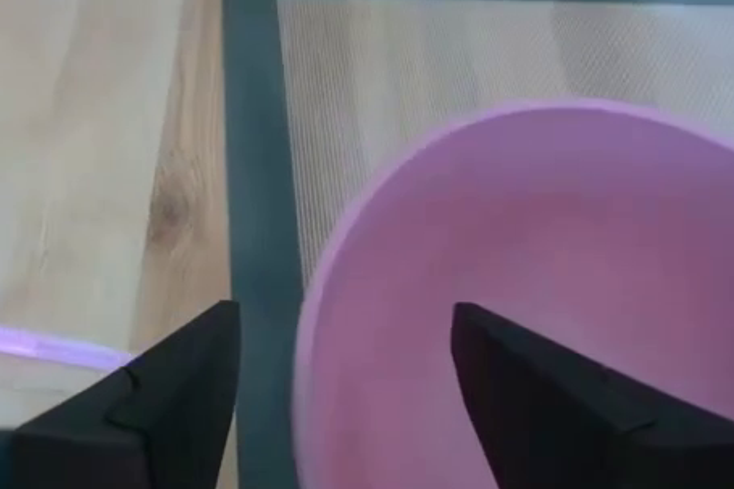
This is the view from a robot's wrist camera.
the pink bowl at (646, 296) lateral offset from jaws (cm; count right as positive): 9.4
TCP to the pink bowl along tool axis (cm): 4.4
